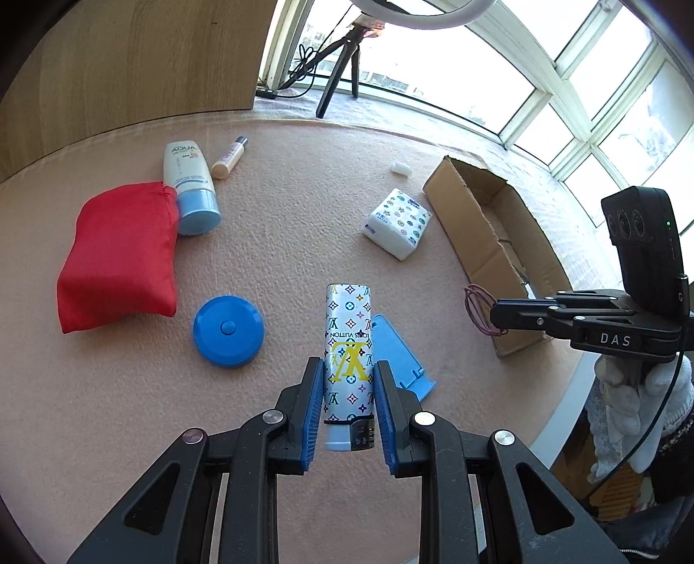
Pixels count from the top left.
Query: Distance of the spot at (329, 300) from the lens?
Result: around 13.2 centimetres
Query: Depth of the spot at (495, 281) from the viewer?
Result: around 25.6 centimetres
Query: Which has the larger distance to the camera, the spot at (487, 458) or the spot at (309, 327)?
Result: the spot at (309, 327)
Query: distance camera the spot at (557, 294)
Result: around 17.7 centimetres
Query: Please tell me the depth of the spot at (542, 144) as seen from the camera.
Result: around 94.7 centimetres
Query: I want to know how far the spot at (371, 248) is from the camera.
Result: around 26.3 centimetres
